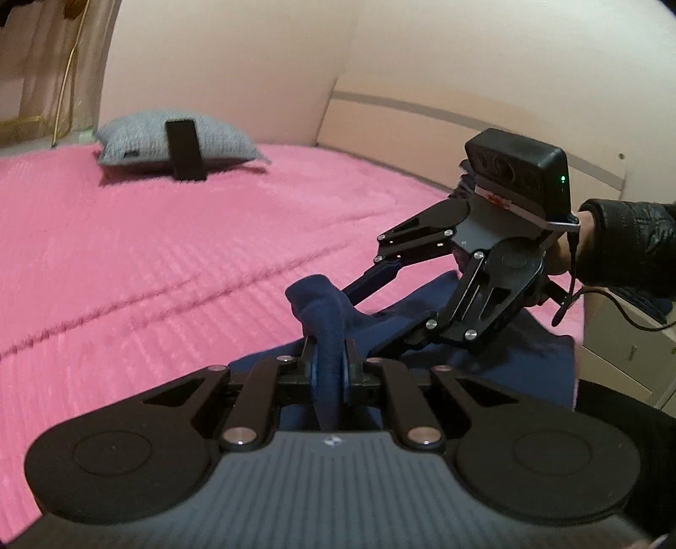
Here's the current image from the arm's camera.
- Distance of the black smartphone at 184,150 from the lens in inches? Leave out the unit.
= 23.8
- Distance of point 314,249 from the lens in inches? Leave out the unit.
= 16.6
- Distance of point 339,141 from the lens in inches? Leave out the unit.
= 63.0
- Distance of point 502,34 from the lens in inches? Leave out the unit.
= 36.4
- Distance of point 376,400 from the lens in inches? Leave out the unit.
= 3.7
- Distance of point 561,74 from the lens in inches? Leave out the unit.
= 32.6
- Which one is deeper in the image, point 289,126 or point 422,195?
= point 289,126
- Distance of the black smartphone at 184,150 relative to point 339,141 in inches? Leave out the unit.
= 45.2
